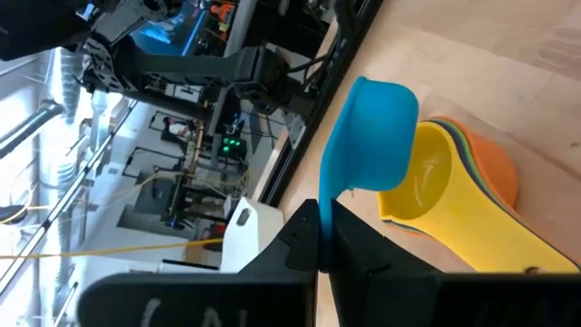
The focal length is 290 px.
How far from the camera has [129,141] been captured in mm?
4542

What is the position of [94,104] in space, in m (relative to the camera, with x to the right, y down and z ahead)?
(-2.941, -0.913, 4.332)

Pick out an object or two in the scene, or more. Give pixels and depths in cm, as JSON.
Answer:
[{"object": "yellow cup", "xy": [436, 182], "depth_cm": 20.9}]

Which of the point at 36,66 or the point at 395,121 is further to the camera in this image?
the point at 36,66

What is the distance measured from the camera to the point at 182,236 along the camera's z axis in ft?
14.274

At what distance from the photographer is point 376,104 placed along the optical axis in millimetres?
112

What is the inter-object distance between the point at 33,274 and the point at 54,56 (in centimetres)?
286.4

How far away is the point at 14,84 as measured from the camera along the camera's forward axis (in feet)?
10.924

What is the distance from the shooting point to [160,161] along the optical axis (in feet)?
15.099

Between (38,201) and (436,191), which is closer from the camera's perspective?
(436,191)

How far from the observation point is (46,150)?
3992 mm

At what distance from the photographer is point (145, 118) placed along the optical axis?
467.0 centimetres

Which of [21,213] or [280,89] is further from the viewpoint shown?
[21,213]

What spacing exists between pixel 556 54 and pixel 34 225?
17.099 ft

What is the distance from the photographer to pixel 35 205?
13.197ft

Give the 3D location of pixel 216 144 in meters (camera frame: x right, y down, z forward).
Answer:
(-1.177, -0.332, 4.544)

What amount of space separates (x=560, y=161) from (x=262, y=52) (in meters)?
0.405

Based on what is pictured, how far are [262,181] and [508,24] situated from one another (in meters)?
0.571
